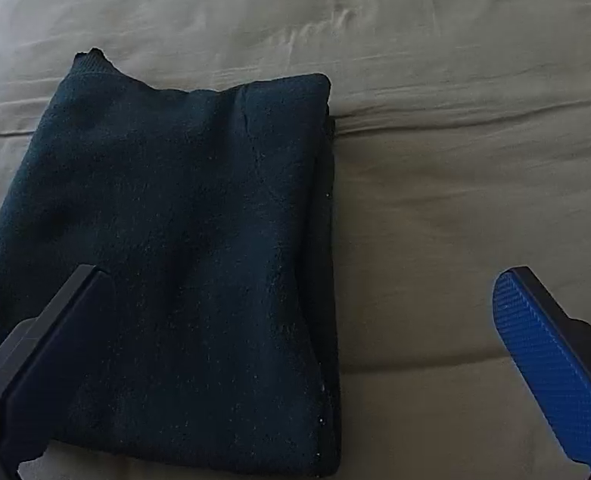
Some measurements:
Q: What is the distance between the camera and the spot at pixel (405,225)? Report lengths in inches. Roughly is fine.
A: It's about 11 inches away.
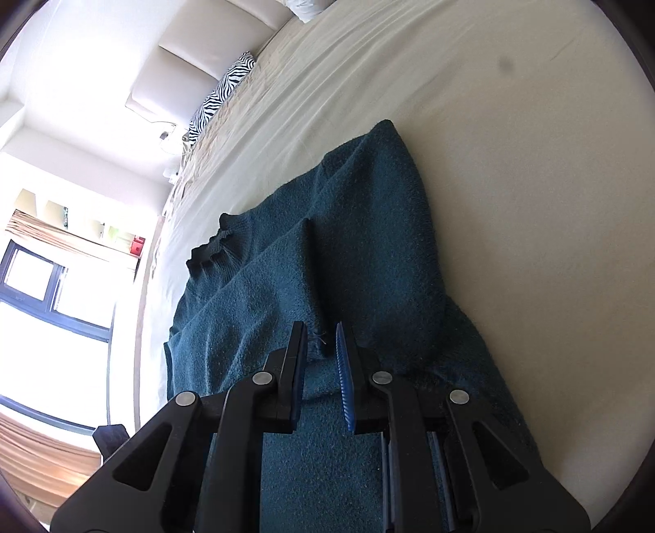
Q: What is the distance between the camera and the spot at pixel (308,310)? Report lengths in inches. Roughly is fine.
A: It's about 6 inches away.
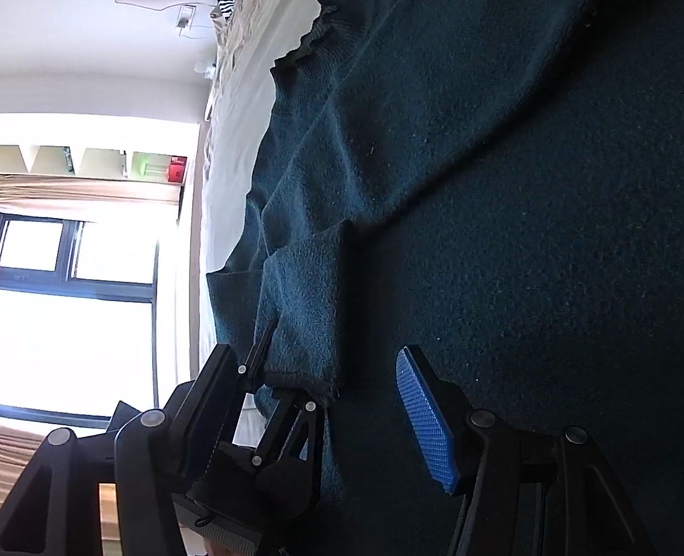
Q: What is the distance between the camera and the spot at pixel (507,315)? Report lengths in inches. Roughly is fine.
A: It's about 4 inches away.
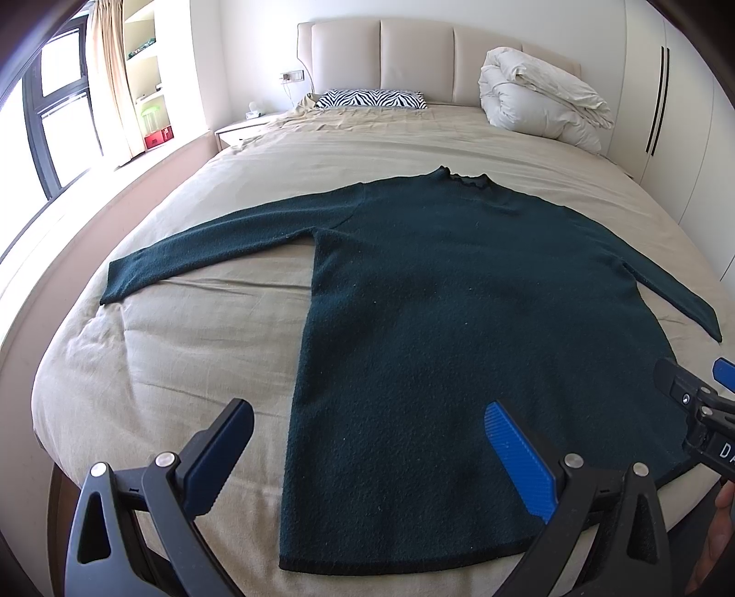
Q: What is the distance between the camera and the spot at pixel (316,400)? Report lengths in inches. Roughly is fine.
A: It's about 8 inches away.
